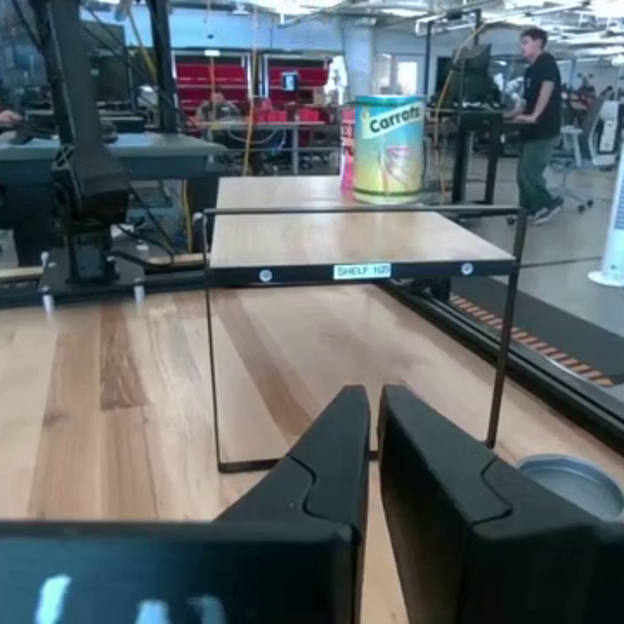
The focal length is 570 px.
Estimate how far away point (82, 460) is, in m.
0.402
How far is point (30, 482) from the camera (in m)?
0.377
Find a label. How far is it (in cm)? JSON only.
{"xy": [345, 271], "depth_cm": 34.9}
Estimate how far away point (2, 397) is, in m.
0.483
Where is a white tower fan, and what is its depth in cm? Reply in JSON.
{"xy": [612, 276], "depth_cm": 322.1}
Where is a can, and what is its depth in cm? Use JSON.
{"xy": [389, 167], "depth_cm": 52.8}
